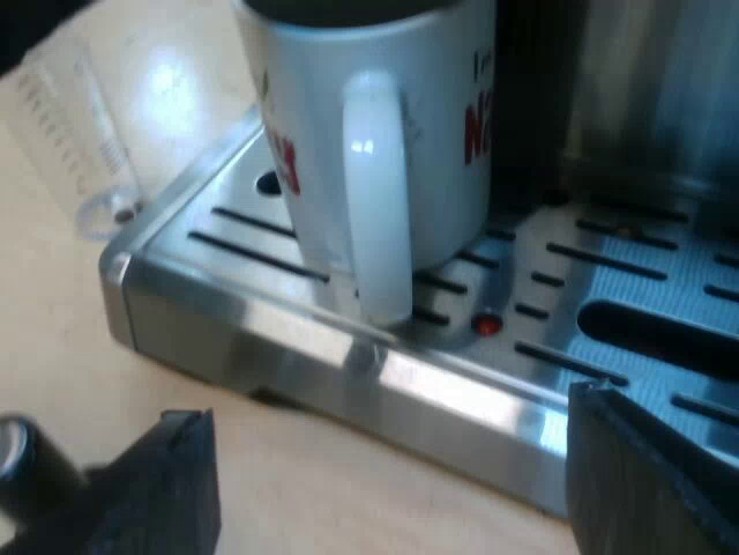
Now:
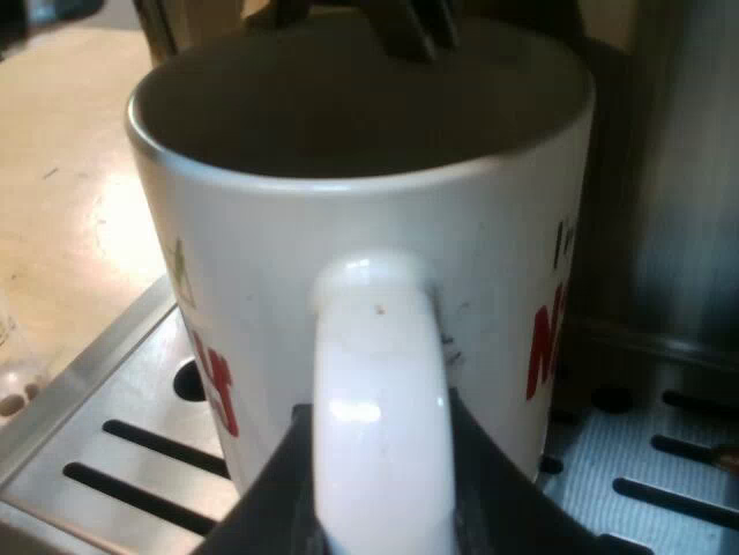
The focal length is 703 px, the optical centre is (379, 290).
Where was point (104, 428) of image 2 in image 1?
[211, 211]
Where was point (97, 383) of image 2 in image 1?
[201, 185]
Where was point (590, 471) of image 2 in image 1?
[532, 239]
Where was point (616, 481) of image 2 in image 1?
[548, 245]
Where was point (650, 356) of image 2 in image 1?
[586, 172]
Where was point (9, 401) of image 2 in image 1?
[122, 214]
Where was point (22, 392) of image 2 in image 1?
[131, 207]
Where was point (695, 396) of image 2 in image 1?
[611, 196]
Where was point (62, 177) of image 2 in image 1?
[139, 47]
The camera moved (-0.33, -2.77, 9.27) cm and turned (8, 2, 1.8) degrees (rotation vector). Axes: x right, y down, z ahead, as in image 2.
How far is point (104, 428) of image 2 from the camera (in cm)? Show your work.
Match in image 1: (211, 211)
Lens distortion: small
Without the rotation = (211, 211) rotated by (-8, -2, -1.8) degrees = (185, 315)
Shift in y = 315 - 428 = -113 px
Pixels from centre = 315 - 290 = 25 px
Depth = (focal length * move down - pixels from centre * move ahead) / shift = (703 * (-2.77) - 25 * 9.27) / (-113) = (-1947.31 - 231.75) / (-113) = -2179.06 / (-113) = 19.3 cm
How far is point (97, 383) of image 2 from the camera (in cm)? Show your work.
Match in image 1: (201, 185)
Lens distortion: small
Without the rotation = (201, 185) rotated by (-8, -2, -1.8) degrees = (175, 289)
Shift in y = 289 - 383 = -94 px
Pixels from centre = 289 - 290 = -1 px
Depth = (focal length * move down - pixels from centre * move ahead) / shift = (703 * (-2.77) - (-1) * 9.27) / (-94) = (-1947.31 - (-9.27)) / (-94) = -1938.04 / (-94) = 20.6 cm
